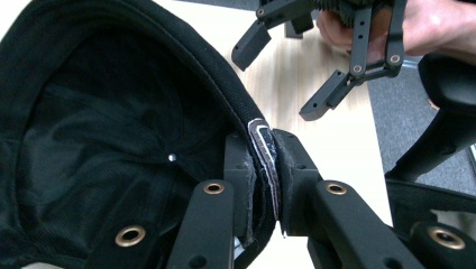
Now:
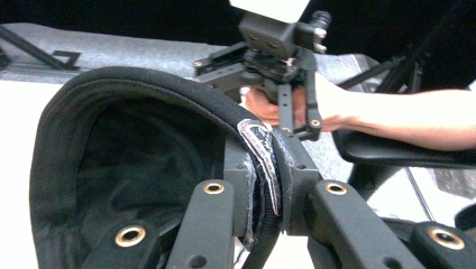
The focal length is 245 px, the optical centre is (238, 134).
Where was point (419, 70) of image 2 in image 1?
out of view
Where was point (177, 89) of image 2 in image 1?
moved
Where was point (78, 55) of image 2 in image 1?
out of view
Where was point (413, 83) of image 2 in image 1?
out of view
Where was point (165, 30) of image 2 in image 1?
out of view
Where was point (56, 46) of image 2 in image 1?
out of view
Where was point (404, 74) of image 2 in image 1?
out of view
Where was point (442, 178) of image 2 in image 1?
out of view
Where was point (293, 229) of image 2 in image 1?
on the gripper
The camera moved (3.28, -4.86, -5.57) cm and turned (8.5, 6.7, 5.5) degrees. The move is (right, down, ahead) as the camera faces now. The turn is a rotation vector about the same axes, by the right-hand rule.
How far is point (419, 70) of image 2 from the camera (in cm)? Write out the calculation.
In image 1: out of view, so can't triangulate
Depth ≈ 126.8 cm
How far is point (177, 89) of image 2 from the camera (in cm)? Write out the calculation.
In image 1: it moved, so can't triangulate
Depth ≈ 9.4 cm
